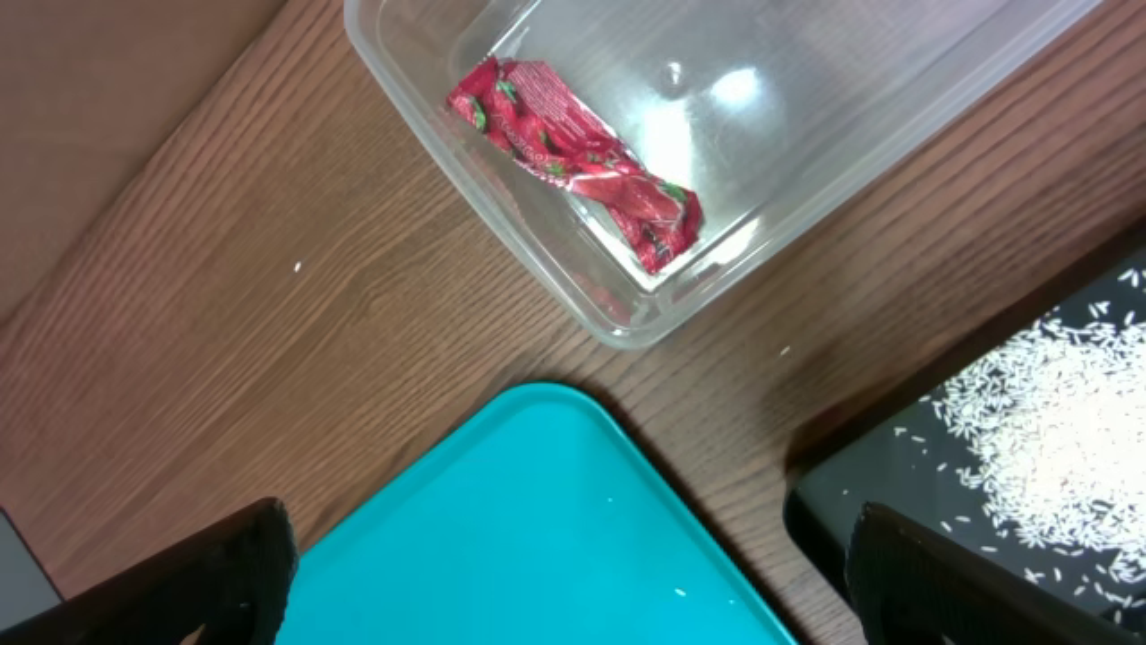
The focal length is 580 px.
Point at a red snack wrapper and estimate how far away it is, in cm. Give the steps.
Pixel: (514, 101)
Opposite edges: (476, 67), (689, 245)
Span in pixels = sqrt((689 - 476)^2 + (245 - 67)^2) = 278 px
Actual span: about 13.3 cm
Distance = focal length * actual span / span in pixels = 580 * 13.3 / 278 = 27.7 cm
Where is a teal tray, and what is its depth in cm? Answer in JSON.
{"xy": [530, 543], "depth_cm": 35.4}
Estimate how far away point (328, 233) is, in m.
0.361
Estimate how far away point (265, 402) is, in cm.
38.8
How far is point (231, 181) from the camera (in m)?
0.371
